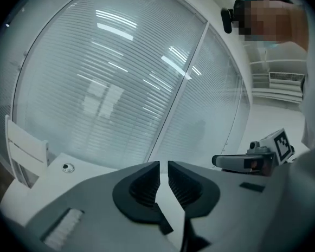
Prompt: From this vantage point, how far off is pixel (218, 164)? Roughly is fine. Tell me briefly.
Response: Estimated at 149 mm.

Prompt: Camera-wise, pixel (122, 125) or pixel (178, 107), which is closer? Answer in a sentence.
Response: It looks like pixel (122, 125) is nearer.

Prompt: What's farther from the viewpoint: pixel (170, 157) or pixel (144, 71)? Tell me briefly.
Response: pixel (170, 157)

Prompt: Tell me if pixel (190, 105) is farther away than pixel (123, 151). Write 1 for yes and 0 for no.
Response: 1

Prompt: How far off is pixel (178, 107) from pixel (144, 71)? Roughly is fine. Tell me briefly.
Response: Estimated: 313 mm.

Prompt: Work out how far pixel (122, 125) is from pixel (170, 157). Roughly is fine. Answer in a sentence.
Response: I get 428 mm.

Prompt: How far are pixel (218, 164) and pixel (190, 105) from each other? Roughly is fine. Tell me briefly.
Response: Close to 499 mm.

